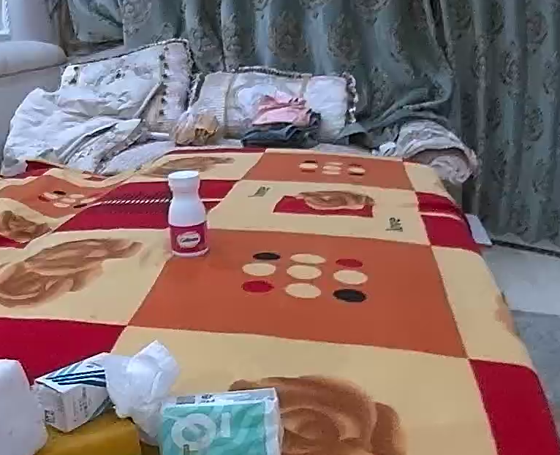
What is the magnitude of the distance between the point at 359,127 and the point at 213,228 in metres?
1.08

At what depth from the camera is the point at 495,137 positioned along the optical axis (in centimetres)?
193.1

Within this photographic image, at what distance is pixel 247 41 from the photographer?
1.89 m

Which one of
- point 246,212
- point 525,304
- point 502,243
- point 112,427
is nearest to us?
point 112,427

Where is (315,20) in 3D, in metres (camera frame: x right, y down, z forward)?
(0.178, -0.889, 1.776)

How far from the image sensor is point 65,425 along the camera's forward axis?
0.757 feet

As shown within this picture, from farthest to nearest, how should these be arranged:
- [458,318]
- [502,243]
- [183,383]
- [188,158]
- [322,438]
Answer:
[502,243] → [188,158] → [458,318] → [183,383] → [322,438]

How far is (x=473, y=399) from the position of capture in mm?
336

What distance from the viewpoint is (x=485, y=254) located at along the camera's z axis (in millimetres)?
1829

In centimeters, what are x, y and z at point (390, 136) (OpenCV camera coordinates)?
(42.5, -36.0, 167.6)

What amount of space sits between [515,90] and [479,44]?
0.25 meters

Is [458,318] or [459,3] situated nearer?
[458,318]

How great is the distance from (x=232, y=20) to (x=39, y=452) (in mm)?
1954

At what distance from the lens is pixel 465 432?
301mm

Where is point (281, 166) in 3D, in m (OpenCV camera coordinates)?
(0.005, -0.134, 0.993)

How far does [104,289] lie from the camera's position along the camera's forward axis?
1.606 ft

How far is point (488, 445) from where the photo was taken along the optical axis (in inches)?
11.35

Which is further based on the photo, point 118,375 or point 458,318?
point 458,318

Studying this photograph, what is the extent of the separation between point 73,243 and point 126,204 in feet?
0.57

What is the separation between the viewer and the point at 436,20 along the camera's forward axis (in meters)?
1.78

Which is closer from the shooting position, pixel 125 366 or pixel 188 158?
pixel 125 366

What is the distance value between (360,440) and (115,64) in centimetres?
208.3

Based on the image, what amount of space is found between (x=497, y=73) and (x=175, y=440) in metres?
2.11
